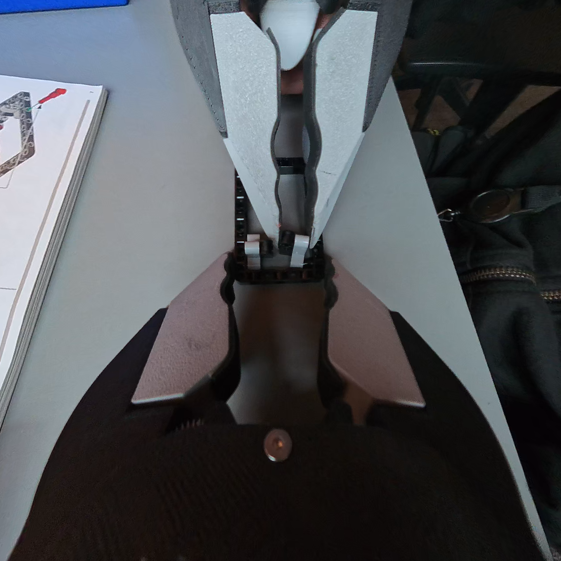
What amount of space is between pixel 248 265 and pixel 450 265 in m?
0.135

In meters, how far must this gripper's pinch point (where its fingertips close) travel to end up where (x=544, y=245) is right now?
0.182

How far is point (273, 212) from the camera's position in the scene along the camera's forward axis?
0.126 metres

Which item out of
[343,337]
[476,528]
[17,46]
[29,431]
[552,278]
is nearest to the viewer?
[476,528]

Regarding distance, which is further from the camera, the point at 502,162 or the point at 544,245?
the point at 502,162

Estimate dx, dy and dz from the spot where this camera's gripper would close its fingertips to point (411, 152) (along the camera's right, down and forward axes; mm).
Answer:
(100, -82, 27)

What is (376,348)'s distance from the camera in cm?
7.6

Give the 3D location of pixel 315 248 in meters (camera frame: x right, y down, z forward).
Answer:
(0.022, -0.020, 0.150)

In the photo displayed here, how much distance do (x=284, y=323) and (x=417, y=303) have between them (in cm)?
8.7

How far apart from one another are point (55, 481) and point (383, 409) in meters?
0.074

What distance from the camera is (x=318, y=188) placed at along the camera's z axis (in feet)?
0.401

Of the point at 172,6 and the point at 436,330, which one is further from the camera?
the point at 436,330

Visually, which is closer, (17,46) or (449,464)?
(449,464)

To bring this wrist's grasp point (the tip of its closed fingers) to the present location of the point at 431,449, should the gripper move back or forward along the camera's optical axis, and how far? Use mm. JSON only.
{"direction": "back", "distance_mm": 100}

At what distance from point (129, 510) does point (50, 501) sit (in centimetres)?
1.8

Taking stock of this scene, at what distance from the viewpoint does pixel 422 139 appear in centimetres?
31.0

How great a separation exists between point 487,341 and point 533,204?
0.315ft

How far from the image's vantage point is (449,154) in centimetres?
28.0

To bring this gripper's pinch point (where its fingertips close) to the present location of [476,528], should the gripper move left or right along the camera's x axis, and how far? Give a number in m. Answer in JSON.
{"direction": "right", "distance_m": 0.033}

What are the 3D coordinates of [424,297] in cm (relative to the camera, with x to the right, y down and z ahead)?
(9.3, 1.1, 15.3)

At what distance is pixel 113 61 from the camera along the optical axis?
184mm

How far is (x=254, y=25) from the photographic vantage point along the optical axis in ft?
0.302

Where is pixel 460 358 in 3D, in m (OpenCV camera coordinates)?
(0.110, 0.048, 0.144)

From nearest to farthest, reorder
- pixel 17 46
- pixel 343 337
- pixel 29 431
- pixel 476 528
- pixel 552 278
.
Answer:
1. pixel 476 528
2. pixel 343 337
3. pixel 29 431
4. pixel 552 278
5. pixel 17 46

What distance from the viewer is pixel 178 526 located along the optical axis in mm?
40

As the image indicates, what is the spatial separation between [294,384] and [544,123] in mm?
271

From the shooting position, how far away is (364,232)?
0.162 metres
